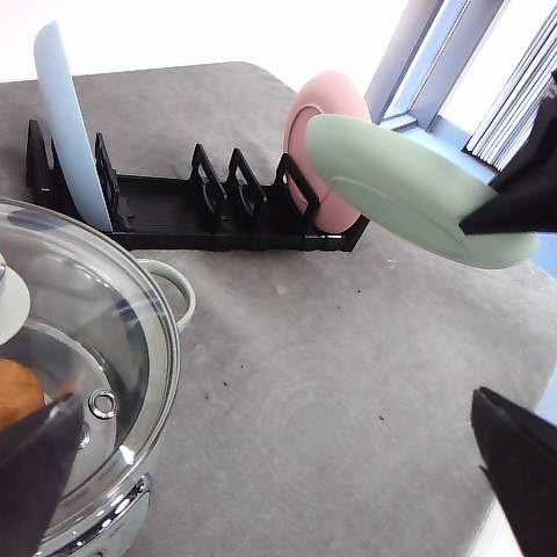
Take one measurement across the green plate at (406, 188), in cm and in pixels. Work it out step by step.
Real size: about 17.0 cm
Edge pixels: (307, 136), (530, 255)
Size in the image = sqrt((530 - 307)^2 + (255 - 136)^2) = 253 px
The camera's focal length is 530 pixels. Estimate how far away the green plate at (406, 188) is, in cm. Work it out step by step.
Depth = focal length * real size / size in the image = 530 * 17.0 / 253 = 35.6 cm
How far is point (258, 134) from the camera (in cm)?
90.2
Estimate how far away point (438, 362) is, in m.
0.636
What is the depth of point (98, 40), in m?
0.821
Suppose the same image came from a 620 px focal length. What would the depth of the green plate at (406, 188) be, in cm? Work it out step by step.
Depth = focal length * real size / size in the image = 620 * 17.0 / 253 = 41.7 cm
